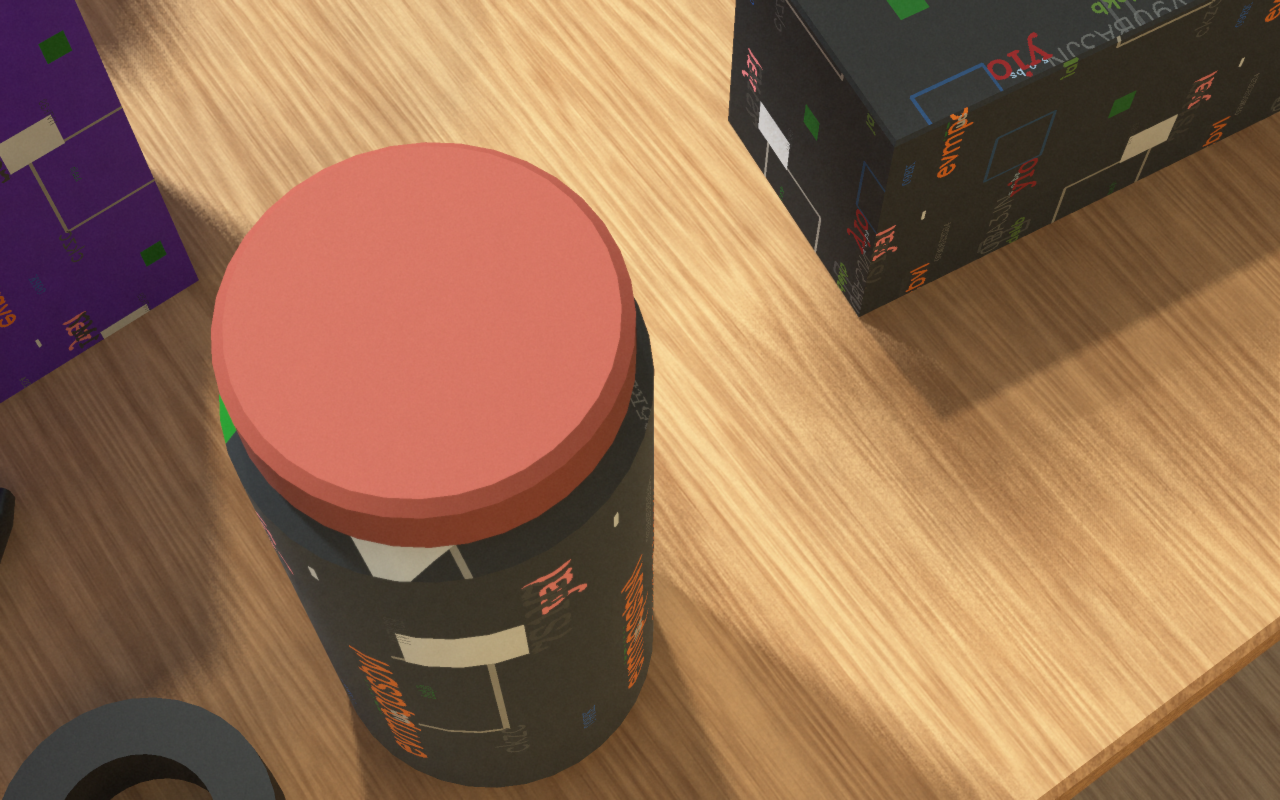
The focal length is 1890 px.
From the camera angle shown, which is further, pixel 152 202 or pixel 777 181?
pixel 777 181

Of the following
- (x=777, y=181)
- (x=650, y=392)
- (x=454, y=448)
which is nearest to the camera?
(x=454, y=448)

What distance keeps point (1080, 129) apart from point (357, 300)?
7.68 inches

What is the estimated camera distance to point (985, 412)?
0.419m

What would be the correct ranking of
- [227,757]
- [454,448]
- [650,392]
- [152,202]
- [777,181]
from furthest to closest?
1. [777,181]
2. [152,202]
3. [227,757]
4. [650,392]
5. [454,448]

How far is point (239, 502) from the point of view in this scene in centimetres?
41.1

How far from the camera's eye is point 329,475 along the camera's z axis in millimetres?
255

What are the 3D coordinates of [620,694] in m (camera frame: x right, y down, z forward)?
(-0.004, 0.057, 0.365)

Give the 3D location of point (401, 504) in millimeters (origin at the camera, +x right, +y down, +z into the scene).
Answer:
(-32, 14, 254)

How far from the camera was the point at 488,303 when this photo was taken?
0.267m

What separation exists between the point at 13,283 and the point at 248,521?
0.070m

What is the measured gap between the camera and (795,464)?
0.414 m

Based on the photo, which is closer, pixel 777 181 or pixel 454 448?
pixel 454 448

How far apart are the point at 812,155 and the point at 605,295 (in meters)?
0.153

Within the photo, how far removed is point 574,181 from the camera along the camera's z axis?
44.5 centimetres

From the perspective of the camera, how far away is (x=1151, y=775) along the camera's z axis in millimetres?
1268

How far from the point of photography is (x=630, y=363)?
26.5 centimetres

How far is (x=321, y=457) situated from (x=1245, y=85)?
26.1 cm

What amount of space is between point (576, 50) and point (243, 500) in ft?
0.453

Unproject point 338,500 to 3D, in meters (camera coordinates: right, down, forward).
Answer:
(-0.041, 0.014, 0.255)

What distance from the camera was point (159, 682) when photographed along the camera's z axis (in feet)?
1.290

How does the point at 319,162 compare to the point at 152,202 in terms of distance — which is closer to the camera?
the point at 152,202

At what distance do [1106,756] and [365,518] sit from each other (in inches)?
7.65
